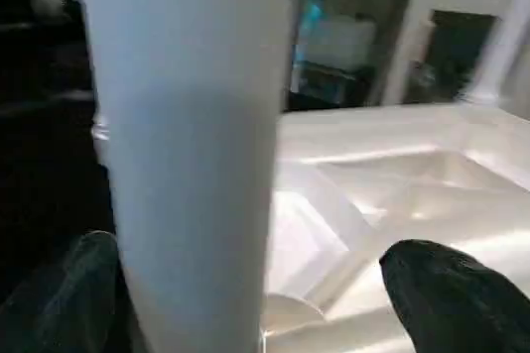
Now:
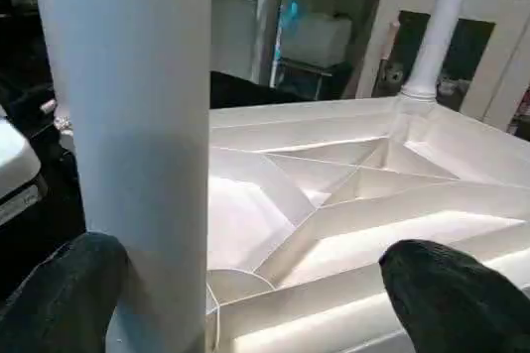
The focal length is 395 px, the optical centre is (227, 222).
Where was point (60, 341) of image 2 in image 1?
on the gripper
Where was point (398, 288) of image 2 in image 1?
on the gripper
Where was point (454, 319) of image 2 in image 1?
on the gripper
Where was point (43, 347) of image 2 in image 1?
on the gripper
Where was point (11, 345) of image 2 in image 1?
on the gripper
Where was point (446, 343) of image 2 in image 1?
on the gripper
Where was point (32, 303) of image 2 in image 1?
on the gripper
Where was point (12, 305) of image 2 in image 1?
on the gripper
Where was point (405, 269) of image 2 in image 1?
on the gripper
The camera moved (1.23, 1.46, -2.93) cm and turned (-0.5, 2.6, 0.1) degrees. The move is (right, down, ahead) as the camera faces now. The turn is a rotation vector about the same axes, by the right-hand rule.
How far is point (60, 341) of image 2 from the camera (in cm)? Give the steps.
In image 1: it moves with the camera, so can't triangulate
Estimated depth ~ 6.9 cm
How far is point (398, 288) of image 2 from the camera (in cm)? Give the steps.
In image 1: it moves with the camera, so can't triangulate
Estimated depth ~ 9.3 cm
